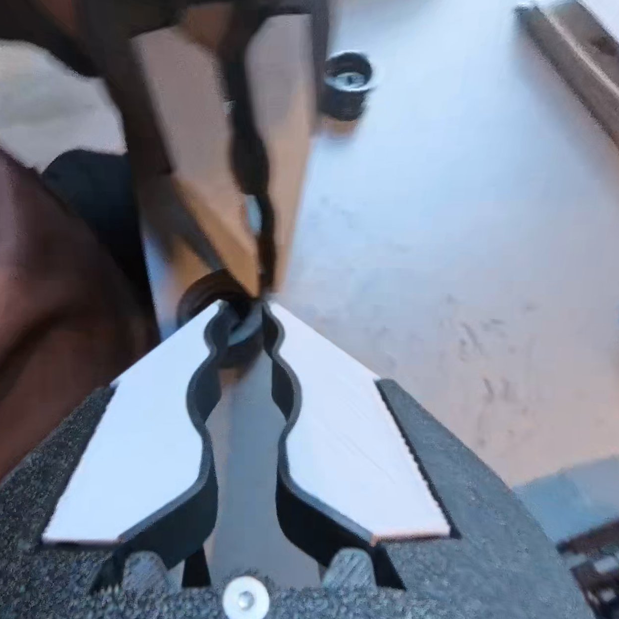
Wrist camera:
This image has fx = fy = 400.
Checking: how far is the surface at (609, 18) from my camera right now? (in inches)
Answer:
About 11.0 inches.
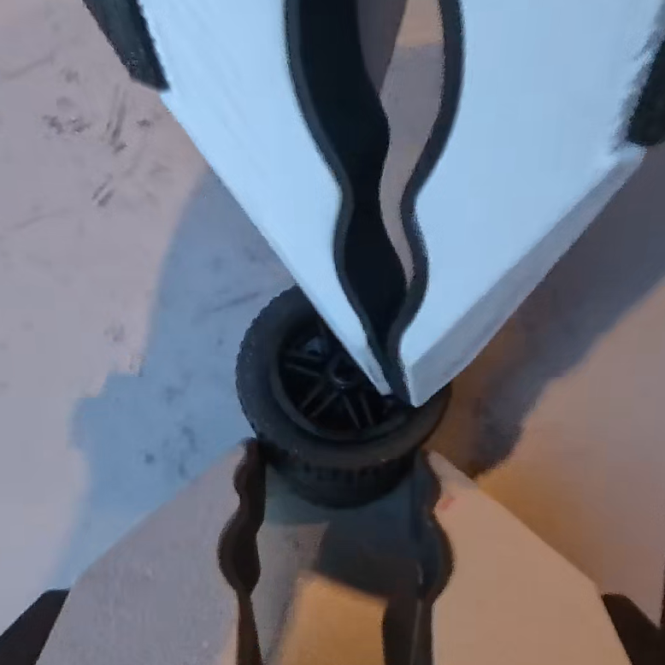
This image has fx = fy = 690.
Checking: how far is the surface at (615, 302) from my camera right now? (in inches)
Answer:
About 7.0 inches.
